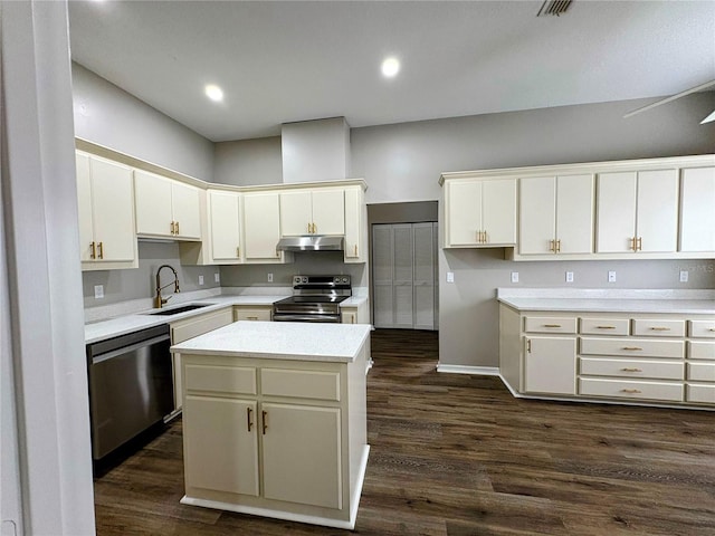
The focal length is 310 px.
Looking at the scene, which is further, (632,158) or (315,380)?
(632,158)

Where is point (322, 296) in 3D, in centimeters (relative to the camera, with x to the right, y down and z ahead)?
(-45, 37, 404)

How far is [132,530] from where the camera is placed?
171 cm

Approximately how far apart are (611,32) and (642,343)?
2.60 m

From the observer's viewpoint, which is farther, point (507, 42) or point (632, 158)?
point (632, 158)

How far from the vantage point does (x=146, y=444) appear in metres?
2.47

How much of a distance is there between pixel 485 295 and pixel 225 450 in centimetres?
311

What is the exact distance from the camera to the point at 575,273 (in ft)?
11.6

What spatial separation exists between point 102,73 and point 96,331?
90.1 inches

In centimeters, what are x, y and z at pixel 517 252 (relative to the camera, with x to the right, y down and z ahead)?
(173, -16, 339)

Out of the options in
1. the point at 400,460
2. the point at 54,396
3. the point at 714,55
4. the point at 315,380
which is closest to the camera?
the point at 54,396

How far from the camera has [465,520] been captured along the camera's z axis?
1733 millimetres

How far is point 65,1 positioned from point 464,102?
371 cm

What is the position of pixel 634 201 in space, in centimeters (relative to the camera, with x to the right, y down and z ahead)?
(274, -66, 312)

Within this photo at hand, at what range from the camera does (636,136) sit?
3.44 metres

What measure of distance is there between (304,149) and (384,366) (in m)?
2.97

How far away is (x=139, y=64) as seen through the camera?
106 inches

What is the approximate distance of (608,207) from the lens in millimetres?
3164

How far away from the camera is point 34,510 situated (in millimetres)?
381

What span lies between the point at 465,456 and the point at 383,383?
4.60 ft

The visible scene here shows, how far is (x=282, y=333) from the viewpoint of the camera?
2.11 m

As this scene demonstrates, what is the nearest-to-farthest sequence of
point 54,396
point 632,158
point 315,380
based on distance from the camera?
point 54,396, point 315,380, point 632,158

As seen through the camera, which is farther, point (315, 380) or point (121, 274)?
point (121, 274)
